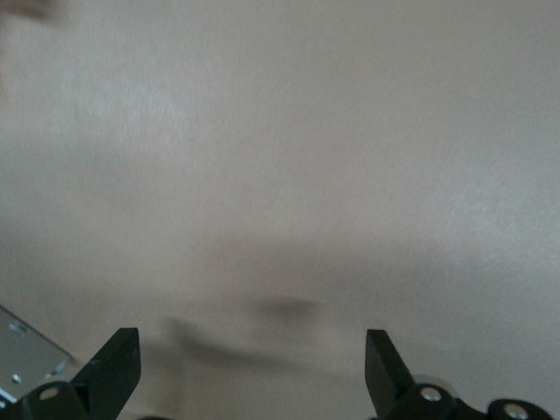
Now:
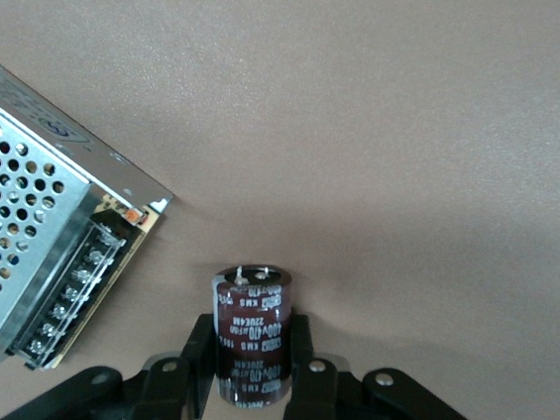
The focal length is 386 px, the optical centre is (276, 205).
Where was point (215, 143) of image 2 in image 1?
[108, 310]
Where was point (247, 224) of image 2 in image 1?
hidden
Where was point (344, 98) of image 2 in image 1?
[218, 272]
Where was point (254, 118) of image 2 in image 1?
[142, 289]
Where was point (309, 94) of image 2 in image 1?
[189, 269]
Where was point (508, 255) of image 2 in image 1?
[363, 399]
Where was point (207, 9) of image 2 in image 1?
[100, 199]
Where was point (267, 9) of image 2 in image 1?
[151, 200]
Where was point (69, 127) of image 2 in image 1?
out of view
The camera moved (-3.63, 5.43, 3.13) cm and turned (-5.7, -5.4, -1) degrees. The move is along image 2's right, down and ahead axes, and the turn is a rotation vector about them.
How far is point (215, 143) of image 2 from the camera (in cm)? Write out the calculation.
Match in image 1: (108, 310)
Lens distortion: small
Without the rotation = (108, 310) rotated by (5.7, 5.4, 1) degrees = (151, 264)
Shift in y = 264 - 143 = 121 px
Pixels from centre = 264 - 205 = 59 px
Depth = (focal length * move down - pixels from centre * move ahead) / shift = (386 * 5.43 - 59 * 3.13) / 121 = (2095.98 - 184.67) / 121 = 1911.31 / 121 = 15.8 cm
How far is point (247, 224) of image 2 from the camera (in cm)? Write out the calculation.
Match in image 1: hidden, so can't triangulate
Depth: about 15.8 cm
